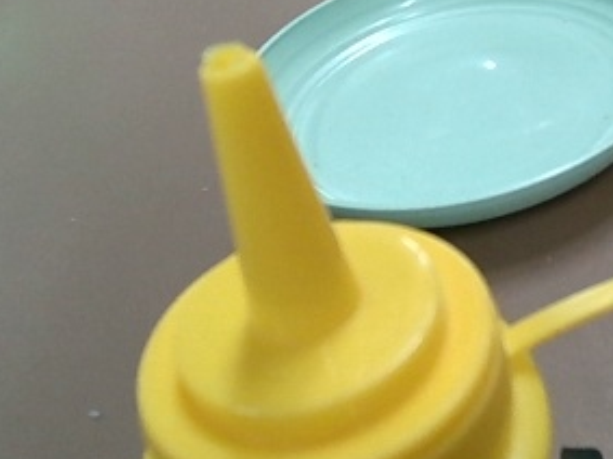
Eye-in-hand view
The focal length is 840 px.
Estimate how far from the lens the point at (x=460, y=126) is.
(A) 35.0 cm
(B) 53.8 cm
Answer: A
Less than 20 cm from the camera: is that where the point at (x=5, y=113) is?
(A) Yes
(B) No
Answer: B
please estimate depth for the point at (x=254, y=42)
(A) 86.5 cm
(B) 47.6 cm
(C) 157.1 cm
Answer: B
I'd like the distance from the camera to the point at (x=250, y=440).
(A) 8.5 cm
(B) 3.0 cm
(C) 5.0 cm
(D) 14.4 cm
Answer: A
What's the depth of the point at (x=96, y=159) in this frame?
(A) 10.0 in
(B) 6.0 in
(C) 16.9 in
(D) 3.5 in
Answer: C
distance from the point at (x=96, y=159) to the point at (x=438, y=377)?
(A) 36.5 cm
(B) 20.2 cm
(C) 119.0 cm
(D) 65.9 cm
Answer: A
